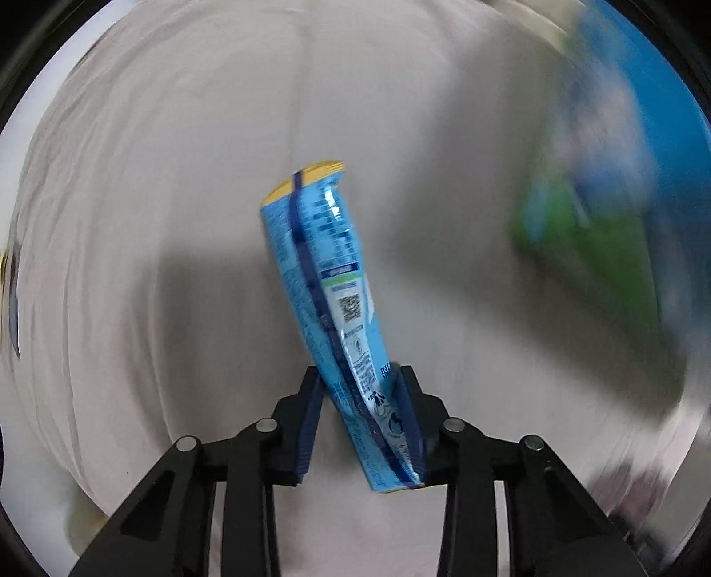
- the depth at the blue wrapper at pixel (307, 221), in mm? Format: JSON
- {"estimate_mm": 94}
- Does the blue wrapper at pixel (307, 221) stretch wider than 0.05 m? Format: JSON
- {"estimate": false}
